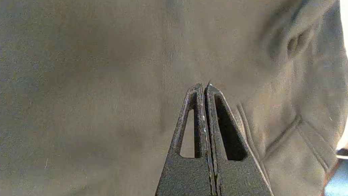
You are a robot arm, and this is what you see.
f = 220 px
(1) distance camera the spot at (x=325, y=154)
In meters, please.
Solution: ~0.289 meters.
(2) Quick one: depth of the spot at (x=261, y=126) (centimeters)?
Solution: ~23.9 centimeters.
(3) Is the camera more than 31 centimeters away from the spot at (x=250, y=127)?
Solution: No.
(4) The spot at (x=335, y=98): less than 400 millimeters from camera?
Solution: Yes.
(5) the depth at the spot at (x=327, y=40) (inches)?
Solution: ~11.8 inches.
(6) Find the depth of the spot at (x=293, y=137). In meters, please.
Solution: ~0.264 meters.
